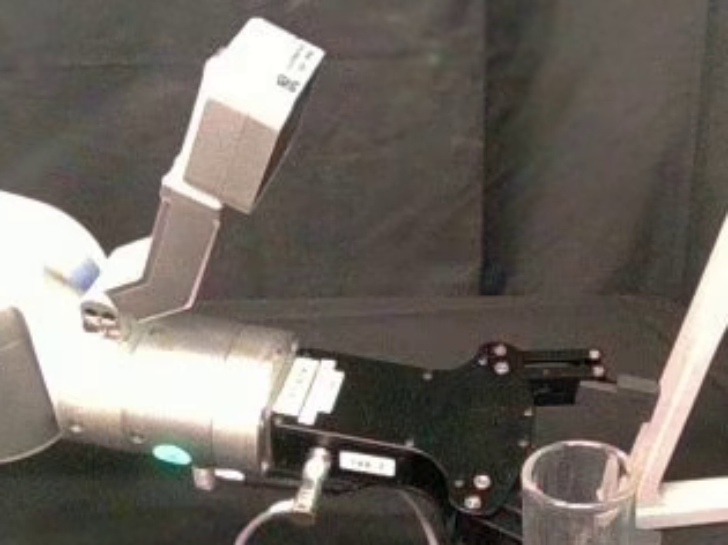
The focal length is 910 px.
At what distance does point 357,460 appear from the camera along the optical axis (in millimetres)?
343

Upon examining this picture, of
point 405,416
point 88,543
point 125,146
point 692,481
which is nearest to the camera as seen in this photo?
point 405,416

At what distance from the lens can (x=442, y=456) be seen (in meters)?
0.332

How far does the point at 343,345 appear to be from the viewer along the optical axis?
711 millimetres

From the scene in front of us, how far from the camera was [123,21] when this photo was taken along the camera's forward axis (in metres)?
0.728

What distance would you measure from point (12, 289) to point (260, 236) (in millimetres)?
441

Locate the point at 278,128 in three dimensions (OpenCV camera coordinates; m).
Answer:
(-0.022, -0.039, 0.260)

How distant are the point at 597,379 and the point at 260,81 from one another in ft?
0.629

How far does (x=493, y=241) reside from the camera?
80.0cm

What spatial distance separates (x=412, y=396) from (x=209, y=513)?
0.612 feet

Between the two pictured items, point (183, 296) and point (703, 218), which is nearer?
point (183, 296)

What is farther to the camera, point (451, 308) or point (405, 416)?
point (451, 308)

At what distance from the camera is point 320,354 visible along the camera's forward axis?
372mm

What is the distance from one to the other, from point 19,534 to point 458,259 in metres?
0.434

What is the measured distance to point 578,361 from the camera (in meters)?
0.375

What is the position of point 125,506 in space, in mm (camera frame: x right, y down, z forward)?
(-125, 126, 500)

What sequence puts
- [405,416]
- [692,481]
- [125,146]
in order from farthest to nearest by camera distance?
[125,146] > [692,481] > [405,416]

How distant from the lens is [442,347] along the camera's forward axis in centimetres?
70.6

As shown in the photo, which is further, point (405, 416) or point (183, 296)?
point (405, 416)

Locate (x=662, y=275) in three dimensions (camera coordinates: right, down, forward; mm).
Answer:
(274, 3, 812)

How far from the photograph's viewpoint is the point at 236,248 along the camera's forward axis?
0.793m

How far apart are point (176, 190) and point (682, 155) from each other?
0.592 metres

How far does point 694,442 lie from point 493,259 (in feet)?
0.932
